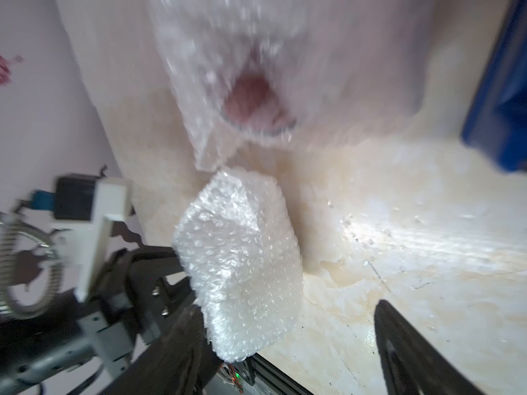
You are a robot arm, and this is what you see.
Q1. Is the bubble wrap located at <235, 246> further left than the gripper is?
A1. yes

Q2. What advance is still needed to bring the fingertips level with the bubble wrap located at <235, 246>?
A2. About 0.058 m, forward only.

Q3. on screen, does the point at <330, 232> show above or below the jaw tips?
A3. In the picture, the point at <330, 232> is above the jaw tips.

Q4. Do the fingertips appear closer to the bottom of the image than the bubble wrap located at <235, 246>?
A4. Yes.

